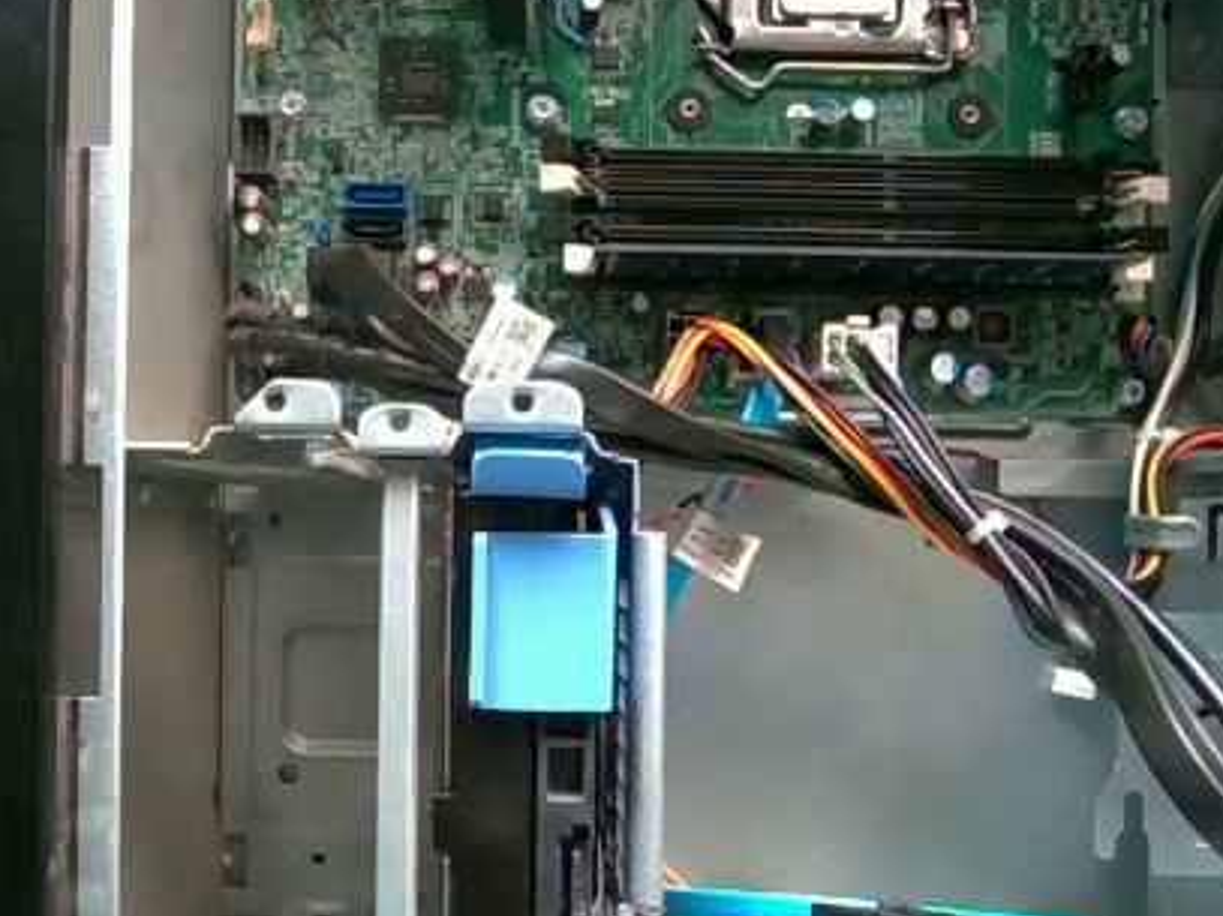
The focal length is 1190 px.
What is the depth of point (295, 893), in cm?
32.5
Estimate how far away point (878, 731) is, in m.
0.333
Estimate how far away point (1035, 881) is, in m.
0.334
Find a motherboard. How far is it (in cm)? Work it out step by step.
Location: (785, 58)
Edges: (241, 108), (1155, 108)
Size in the image = 1155 - 241 = 914 px
True size ≈ 24.4 cm
Depth = focal length * true size / size in the image = 1190 * 24.4 / 914 = 31.8 cm
